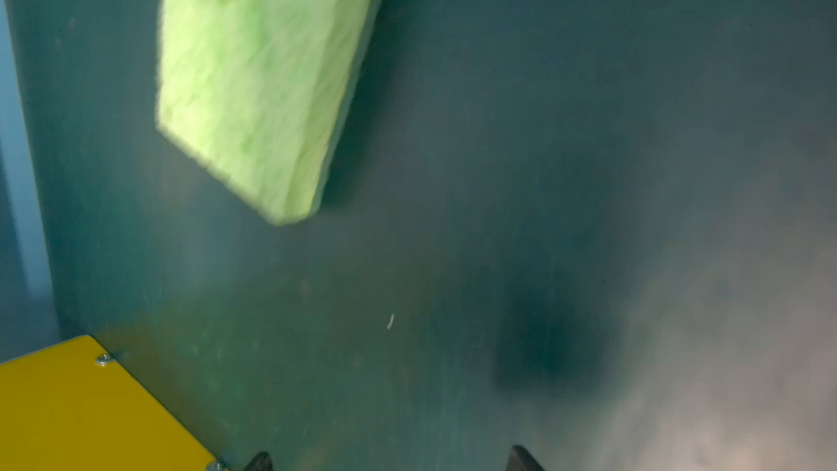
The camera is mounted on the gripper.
left or right of the gripper, the green sponge? Left.
Looking at this photo, what's the depth of the green sponge? Roughly 10.3cm.
